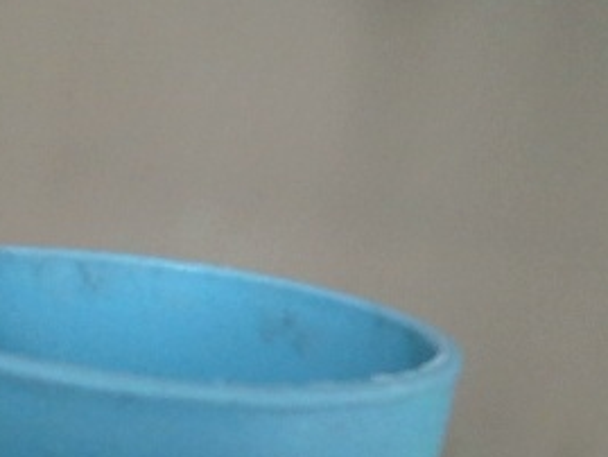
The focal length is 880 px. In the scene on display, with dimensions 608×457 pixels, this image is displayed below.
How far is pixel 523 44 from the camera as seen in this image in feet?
1.542

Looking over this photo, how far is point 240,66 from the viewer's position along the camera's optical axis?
47.3 centimetres

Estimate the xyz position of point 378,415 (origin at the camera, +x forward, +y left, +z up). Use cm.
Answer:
(8.7, -0.7, -1.8)

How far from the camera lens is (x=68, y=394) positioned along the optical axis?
7.3 centimetres

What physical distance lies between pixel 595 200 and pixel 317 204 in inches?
5.73

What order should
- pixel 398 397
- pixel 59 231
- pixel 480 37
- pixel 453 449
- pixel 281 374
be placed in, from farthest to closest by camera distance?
1. pixel 453 449
2. pixel 59 231
3. pixel 480 37
4. pixel 281 374
5. pixel 398 397

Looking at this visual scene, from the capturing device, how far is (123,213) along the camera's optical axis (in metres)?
0.496

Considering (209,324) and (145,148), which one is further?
(145,148)

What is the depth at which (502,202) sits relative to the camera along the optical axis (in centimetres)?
49.3

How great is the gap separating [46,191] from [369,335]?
39.9 centimetres

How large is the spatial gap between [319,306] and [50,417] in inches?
2.58

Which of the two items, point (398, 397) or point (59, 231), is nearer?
point (398, 397)

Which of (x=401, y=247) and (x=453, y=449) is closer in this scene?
(x=401, y=247)

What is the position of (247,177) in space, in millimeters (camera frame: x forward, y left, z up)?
(490, 32, 28)

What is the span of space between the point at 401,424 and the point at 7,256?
2.54 inches

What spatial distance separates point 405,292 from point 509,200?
2.94 inches

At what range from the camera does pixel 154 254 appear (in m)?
0.503

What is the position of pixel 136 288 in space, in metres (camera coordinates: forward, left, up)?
(0.136, 0.026, -0.009)

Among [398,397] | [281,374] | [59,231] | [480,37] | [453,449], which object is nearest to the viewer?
[398,397]

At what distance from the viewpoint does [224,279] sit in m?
0.137

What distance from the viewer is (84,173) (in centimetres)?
49.0

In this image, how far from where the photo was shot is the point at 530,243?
499mm
